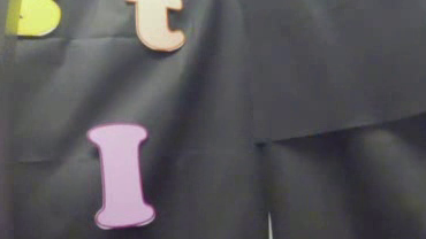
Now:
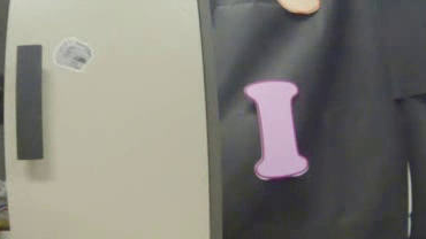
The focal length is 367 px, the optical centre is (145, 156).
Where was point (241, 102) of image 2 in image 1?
[82, 147]
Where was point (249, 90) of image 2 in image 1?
[92, 133]
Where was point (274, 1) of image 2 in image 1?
[134, 36]
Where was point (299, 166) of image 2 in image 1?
[145, 214]
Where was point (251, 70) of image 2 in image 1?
[98, 112]
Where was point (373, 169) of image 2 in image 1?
[228, 217]
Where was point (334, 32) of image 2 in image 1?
[197, 72]
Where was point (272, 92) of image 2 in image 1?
[118, 136]
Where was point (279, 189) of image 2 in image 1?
out of view
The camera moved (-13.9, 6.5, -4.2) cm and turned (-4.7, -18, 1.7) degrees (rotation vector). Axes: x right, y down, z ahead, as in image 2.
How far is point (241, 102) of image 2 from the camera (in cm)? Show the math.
In image 1: (82, 147)
Lens distortion: too large to triangulate
Depth by eye ≈ 104.1 cm
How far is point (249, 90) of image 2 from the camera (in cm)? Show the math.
In image 1: (92, 133)
Lens distortion: too large to triangulate
Depth by eye ≈ 103.3 cm
